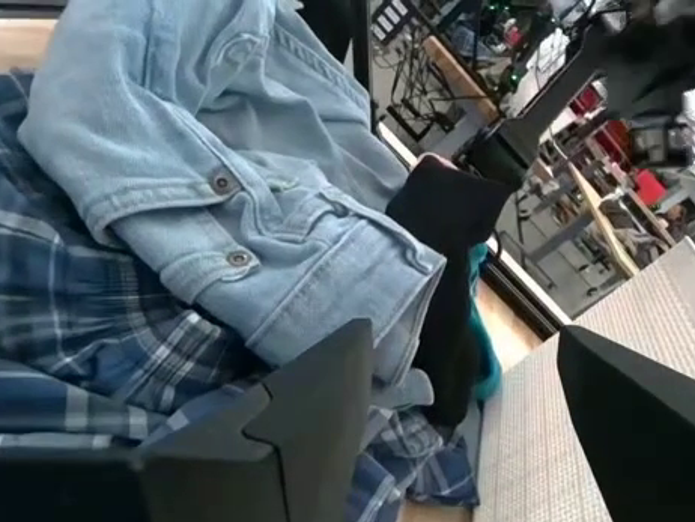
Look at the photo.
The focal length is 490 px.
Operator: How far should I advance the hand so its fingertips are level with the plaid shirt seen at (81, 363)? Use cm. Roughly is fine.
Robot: 5 cm
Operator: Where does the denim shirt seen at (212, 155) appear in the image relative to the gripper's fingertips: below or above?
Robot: Above
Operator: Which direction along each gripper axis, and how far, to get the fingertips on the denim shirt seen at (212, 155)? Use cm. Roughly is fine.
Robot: 10 cm left / 3 cm up / 11 cm forward
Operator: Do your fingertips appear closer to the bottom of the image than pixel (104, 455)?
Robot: No
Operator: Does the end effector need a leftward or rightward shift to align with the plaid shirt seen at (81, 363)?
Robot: Left
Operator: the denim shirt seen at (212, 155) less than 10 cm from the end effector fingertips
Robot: No
